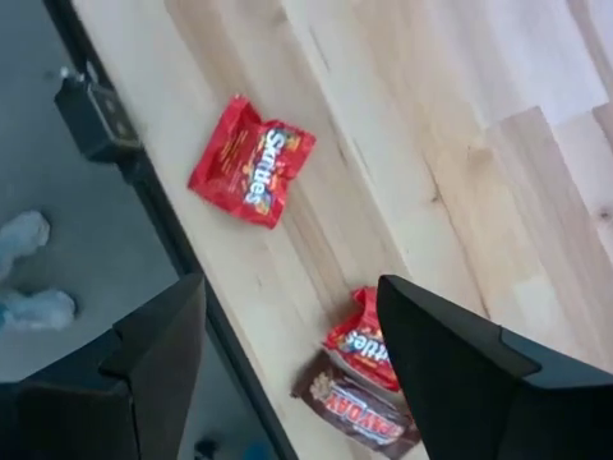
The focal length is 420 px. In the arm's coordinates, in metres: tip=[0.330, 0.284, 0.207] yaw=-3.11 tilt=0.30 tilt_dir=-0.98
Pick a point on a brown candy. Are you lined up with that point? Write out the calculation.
Brown candy: pixel (359, 408)
Where the gripper would land: (322, 223)
Error right in the image ≈ 0.030 m
Error up in the image ≈ -0.131 m
Image right, in the arm's axes = (cos(yaw), sin(yaw)) = (cos(-3.11), sin(-3.11)) = (-1.000, -0.032)
Image up, in the arm's axes = (-sin(yaw), cos(yaw)) = (0.032, -1.000)
Move = error right × image right + error up × image up = 0.030 × (-1.000, -0.032) + (-0.131) × (0.032, -1.000) = (-0.034, 0.130) m
New position = tip + move = (0.330, 0.284) + (-0.034, 0.130) = (0.296, 0.414) m
Length of the move = √((-0.034)² + 0.130²) = 0.134 m
Lined up (within 0.02 m)? 0.134 ≥ 0.02, so no
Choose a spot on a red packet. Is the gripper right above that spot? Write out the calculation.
Red packet: pixel (250, 159)
Where the gripper would land: (322, 223)
Error right in the image ≈ -0.051 m
Error up in the image ≈ 0.048 m
Image right, in the arm's axes = (cos(yaw), sin(yaw)) = (cos(-3.11), sin(-3.11)) = (-1.000, -0.032)
Image up, in the arm's axes = (-sin(yaw), cos(yaw)) = (0.032, -1.000)
Move = error right × image right + error up × image up = -0.051 × (-1.000, -0.032) + 0.048 × (0.032, -1.000) = (0.053, -0.046) m
New position = tip + move = (0.330, 0.284) + (0.053, -0.046) = (0.383, 0.238) m
Length of the move = √(0.053² + (-0.046)²) = 0.070 m
Lined up (within 0.02 m)? 0.070 ≥ 0.02, so no
